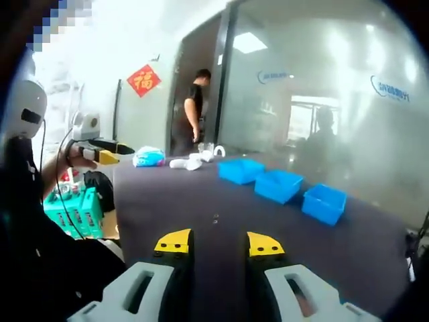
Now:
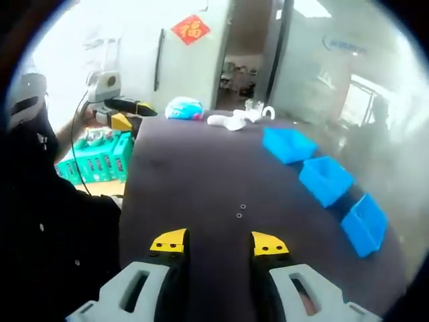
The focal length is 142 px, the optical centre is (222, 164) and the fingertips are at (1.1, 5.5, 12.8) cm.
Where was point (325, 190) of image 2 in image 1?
[280, 192]
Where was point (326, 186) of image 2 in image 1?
[280, 189]
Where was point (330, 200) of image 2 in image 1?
[286, 198]
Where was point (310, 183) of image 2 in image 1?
[265, 191]
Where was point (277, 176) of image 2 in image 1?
[236, 194]
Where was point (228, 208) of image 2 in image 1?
[205, 220]
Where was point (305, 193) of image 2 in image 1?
[264, 200]
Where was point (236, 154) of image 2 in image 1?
[200, 185]
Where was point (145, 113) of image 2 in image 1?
[124, 152]
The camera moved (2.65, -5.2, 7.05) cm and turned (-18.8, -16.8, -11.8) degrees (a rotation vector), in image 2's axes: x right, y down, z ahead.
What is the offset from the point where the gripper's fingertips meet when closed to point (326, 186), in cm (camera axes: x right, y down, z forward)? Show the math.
Match in image 1: (280, 189)
Lens distortion: too large to triangulate
Estimated depth ≈ 24.0 cm
Right of the camera ≈ 22.0 cm
Down from the camera ≈ 4.5 cm
From the fingertips = (right, down, depth) - fingertips = (22.0, 4.5, 24.0) - (1.1, 5.5, 12.8) = (20.9, -1.0, 11.2) cm
If I closed now, would that point be between the fingertips? no
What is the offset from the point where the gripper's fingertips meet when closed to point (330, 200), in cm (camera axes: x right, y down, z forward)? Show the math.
Match in image 1: (286, 198)
Lens distortion: too large to triangulate
Estimated depth ≈ 23.5 cm
Right of the camera ≈ 23.4 cm
Down from the camera ≈ 7.8 cm
From the fingertips = (right, down, depth) - fingertips = (23.4, 7.8, 23.5) - (1.1, 5.5, 12.8) = (22.3, 2.3, 10.7) cm
If I closed now, would that point be between the fingertips? no
